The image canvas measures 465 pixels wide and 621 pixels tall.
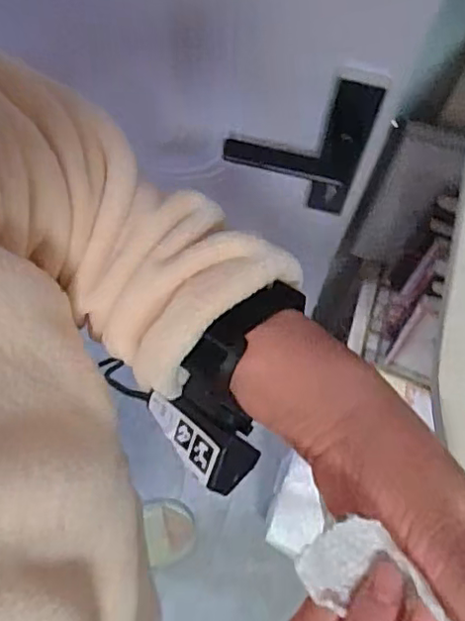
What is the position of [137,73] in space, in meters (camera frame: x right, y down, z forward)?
(-0.088, -0.221, 0.504)

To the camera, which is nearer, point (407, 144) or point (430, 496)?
point (430, 496)

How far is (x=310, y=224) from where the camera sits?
710mm

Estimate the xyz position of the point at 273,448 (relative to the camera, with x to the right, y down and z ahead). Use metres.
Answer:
(0.090, 0.270, 1.313)

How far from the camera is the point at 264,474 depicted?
4.355ft

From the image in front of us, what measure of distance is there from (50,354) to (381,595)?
0.572 feet

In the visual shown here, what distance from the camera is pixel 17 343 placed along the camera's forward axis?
0.877ft

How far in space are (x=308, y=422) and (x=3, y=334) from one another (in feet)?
0.477

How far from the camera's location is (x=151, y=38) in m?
0.458

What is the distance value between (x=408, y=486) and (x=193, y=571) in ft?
3.858

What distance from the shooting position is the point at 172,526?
1.362 m

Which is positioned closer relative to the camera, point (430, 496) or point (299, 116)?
point (430, 496)

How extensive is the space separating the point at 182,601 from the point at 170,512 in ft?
0.525

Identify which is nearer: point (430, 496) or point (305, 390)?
point (430, 496)

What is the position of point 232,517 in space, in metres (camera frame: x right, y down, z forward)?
(0.003, 0.413, 1.348)

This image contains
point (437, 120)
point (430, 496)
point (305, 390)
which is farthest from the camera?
point (437, 120)

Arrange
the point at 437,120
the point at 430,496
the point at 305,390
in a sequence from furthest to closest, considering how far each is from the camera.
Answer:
the point at 437,120 → the point at 305,390 → the point at 430,496

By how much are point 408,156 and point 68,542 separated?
57.4 cm

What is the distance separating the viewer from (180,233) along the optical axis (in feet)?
1.066

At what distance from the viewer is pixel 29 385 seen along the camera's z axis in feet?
0.911

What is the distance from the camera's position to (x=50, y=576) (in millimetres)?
298

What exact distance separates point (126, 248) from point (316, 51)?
291mm

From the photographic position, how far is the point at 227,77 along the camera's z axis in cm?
51.9
